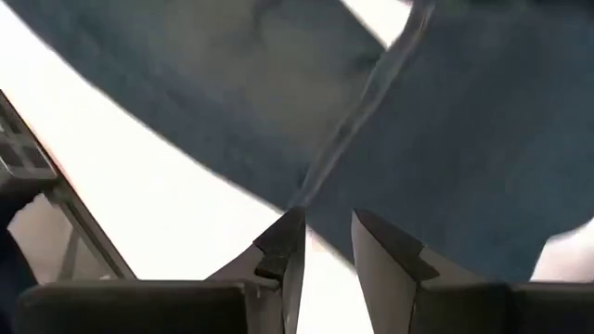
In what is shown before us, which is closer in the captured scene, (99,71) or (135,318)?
(135,318)

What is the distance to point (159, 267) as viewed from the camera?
0.952 feet

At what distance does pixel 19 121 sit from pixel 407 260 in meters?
0.40

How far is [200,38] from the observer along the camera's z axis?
1.028 ft

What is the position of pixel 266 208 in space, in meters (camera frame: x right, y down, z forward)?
(-0.030, 0.039, 0.293)

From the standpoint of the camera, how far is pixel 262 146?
0.982 feet

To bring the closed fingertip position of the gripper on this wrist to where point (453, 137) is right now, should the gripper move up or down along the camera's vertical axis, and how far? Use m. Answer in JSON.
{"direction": "up", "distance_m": 0.046}

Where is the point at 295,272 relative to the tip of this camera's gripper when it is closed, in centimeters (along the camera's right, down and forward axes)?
(-1.1, 0.9, -2.9)

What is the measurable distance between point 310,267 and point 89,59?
1.028ft

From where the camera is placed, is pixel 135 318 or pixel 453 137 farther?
pixel 453 137

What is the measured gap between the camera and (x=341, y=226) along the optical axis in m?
0.28

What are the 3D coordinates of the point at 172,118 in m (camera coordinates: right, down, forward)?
(-0.128, -0.051, 0.306)

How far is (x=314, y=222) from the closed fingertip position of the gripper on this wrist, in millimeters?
172

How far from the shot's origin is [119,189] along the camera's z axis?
30.0cm

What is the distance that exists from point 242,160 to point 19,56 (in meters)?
0.27

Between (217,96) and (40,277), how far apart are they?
24.4cm

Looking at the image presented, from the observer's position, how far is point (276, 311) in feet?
0.17

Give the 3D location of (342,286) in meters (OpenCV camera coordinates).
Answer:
(0.042, 0.111, 0.283)

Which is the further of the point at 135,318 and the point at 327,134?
the point at 327,134

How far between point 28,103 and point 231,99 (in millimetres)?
216

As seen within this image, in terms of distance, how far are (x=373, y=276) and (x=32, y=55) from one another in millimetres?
416

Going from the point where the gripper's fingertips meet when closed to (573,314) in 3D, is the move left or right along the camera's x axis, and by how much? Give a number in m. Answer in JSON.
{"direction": "right", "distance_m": 0.021}

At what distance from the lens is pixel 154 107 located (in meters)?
0.31

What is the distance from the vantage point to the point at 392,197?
271 mm

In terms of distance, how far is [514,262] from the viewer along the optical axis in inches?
10.56
